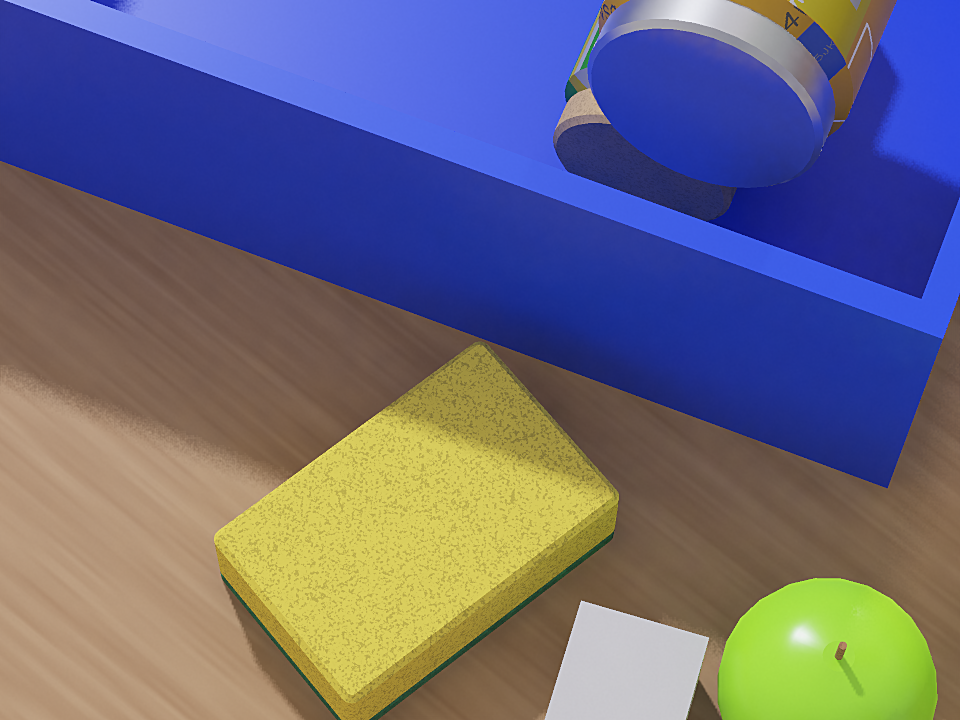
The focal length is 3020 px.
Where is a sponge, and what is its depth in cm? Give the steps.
Pixel: (417, 535)
Edges: (274, 643), (558, 425)
Span in the image = sqrt((558 - 274)**2 + (643 - 425)**2) = 358 px
True span ~ 11.4 cm
Distance = focal length * true span / span in the image = 3020 * 11.4 / 358 = 96.2 cm
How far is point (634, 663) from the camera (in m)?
0.93
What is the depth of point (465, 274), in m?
0.97
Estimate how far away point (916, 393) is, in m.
0.92
